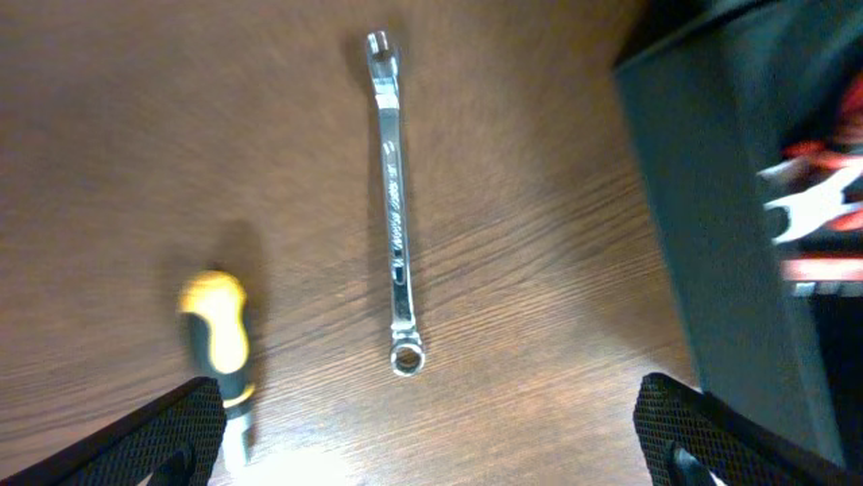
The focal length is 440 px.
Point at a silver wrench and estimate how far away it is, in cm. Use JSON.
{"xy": [382, 51], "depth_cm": 20.0}
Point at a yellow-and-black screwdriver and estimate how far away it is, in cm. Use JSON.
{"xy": [213, 312], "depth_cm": 20.3}
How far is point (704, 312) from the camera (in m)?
0.209
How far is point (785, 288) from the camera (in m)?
0.150
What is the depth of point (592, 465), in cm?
24.9
